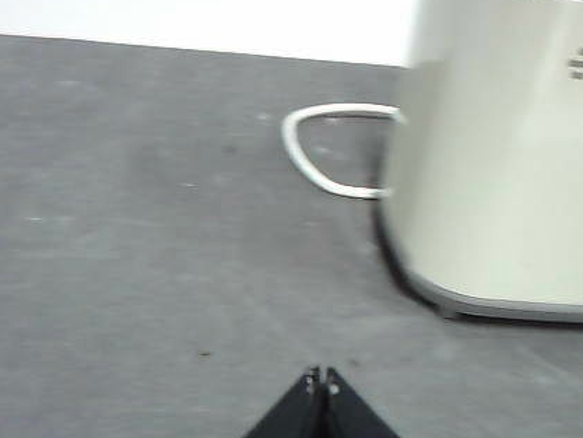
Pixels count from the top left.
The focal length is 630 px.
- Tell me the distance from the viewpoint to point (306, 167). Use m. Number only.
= 0.498
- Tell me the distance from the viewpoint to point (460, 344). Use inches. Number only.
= 13.0
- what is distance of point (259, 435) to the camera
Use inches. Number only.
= 3.8
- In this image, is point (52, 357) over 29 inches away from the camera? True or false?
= False.
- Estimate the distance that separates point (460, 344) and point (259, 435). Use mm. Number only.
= 255
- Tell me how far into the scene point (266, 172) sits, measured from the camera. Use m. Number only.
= 0.495
